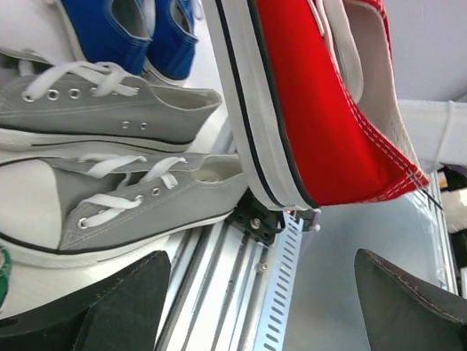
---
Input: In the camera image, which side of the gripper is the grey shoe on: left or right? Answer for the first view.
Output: Left.
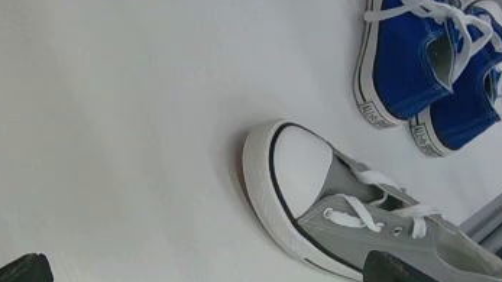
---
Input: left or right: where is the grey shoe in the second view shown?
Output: Right.
